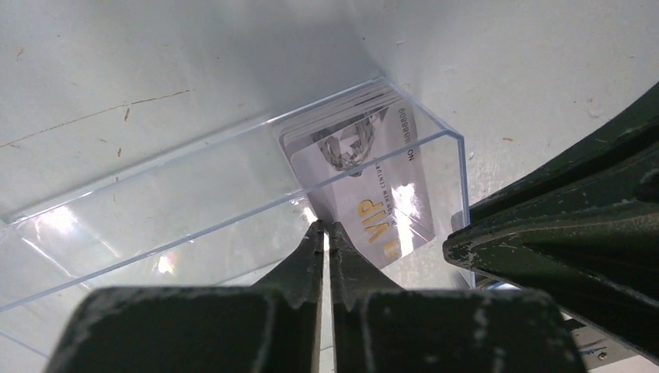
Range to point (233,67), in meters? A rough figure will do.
0.14m
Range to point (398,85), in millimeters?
156mm
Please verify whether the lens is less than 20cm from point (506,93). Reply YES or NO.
YES
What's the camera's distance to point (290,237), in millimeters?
198mm
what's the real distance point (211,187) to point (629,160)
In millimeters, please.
159mm
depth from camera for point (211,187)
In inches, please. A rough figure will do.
7in
